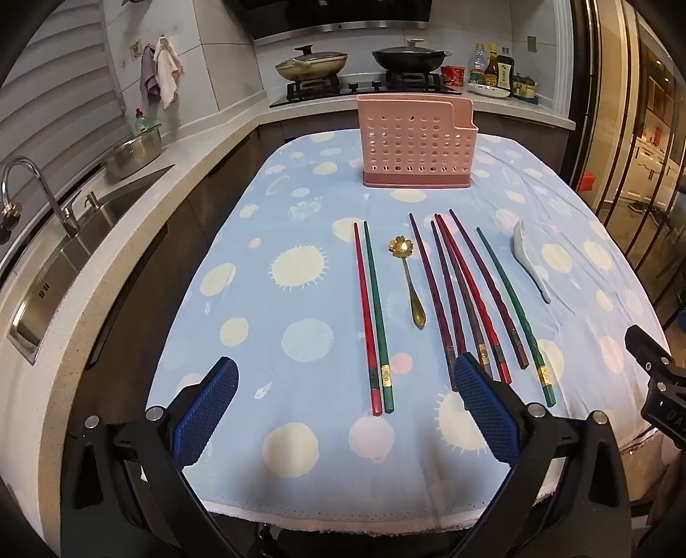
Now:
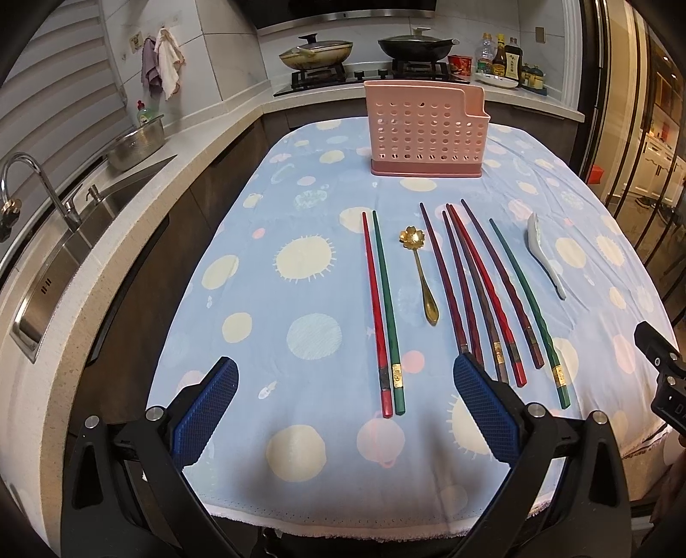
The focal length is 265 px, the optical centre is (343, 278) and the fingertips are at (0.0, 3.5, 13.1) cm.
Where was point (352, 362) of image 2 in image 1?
[344, 363]
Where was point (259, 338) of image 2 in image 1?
[255, 341]
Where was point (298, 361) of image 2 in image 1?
[293, 363]
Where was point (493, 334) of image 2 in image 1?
[478, 337]
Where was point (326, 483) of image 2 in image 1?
[319, 479]
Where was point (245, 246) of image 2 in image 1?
[242, 255]
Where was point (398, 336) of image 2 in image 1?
[386, 339]
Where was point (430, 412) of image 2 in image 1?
[418, 410]
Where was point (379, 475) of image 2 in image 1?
[370, 471]
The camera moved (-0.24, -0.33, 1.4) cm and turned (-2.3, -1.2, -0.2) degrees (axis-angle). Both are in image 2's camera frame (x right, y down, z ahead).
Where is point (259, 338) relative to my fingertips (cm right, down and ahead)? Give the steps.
In image 1: (255, 341)
Lens distortion: small
Corrected for the turn = (255, 341) rotated by (2.3, 1.2, 0.2) degrees = (262, 329)
Shift in y = 329 - 338 = -9 px, too small to triangulate
Depth ≈ 23.0 cm
Right of the camera ≈ -7.8 cm
Down from the camera ≈ 5.4 cm
Offset = (right, down, depth) - fingertips = (-7.8, 5.4, 23.0) - (0.0, 3.5, 13.1) = (-7.8, 1.9, 9.9) cm
Is that point where the fingertips would close? no
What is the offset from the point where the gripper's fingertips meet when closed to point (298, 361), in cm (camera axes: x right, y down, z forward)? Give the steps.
In image 1: (293, 363)
Lens distortion: too large to triangulate
Depth ≈ 21.1 cm
Right of the camera ≈ -3.8 cm
Down from the camera ≈ 6.9 cm
Offset = (right, down, depth) - fingertips = (-3.8, 6.9, 21.1) - (0.0, 3.5, 13.1) = (-3.8, 3.4, 8.0) cm
Is that point where the fingertips would close? no
